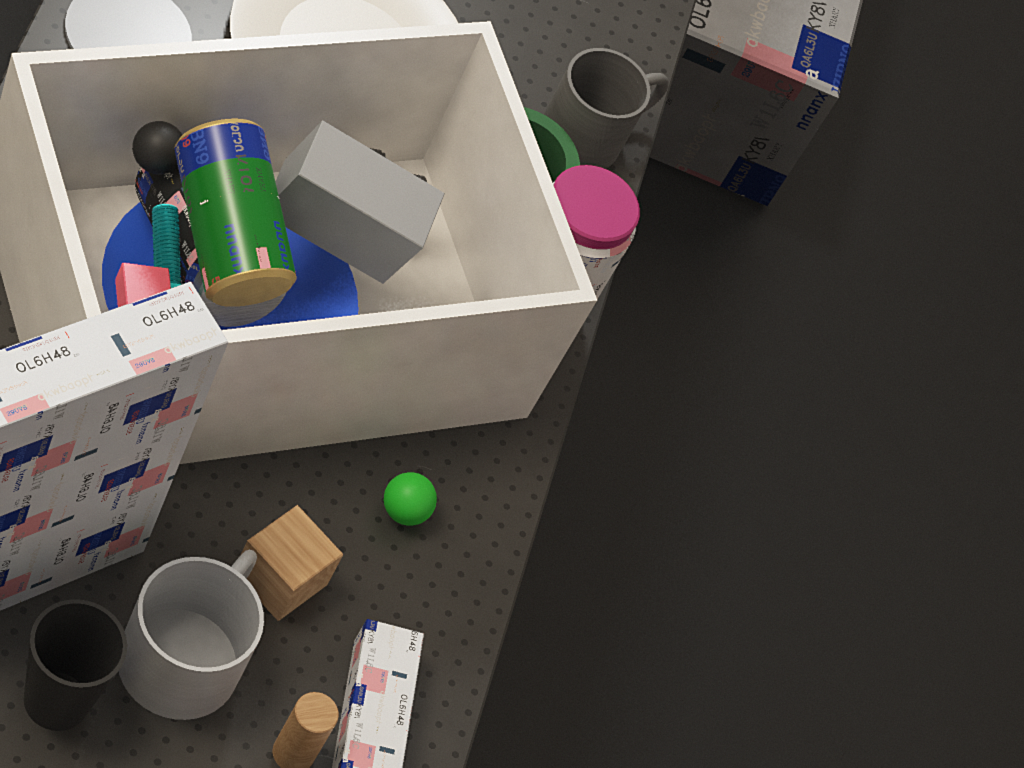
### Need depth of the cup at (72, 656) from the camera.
1.88 meters.

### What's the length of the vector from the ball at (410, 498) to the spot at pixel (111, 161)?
0.36 meters.

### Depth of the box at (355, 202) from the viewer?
1.99 meters.

